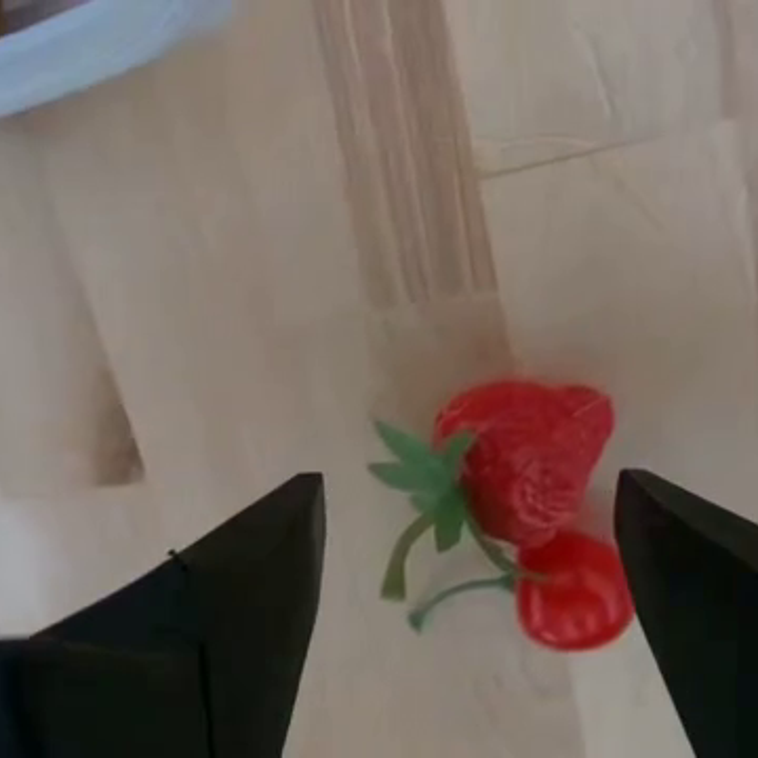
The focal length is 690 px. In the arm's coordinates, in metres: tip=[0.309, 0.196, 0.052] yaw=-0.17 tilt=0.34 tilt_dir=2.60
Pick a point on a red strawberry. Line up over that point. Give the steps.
Red strawberry: pixel (542, 428)
Where the gripper would land: (499, 456)
Error right in the picture: about 0.007 m
Error up in the picture: about 0.005 m
Picture right, in the arm's axes = (cos(yaw), sin(yaw)) = (cos(-0.17), sin(-0.17)) = (0.986, -0.169)
Picture up, in the arm's axes = (-sin(yaw), cos(yaw)) = (0.169, 0.986)
Move = error right * picture right + error up * picture up = 0.007 * (0.986, -0.169) + 0.005 * (0.169, 0.986) = (0.008, 0.004) m
Goal = tip + move = (0.309, 0.196) + (0.008, 0.004) = (0.317, 0.200) m
Length of the move = sqrt(0.008^2 + 0.004^2) = 0.009 m
Lined up before moving (within 0.02 m)? 0.009 < 0.02, so yes
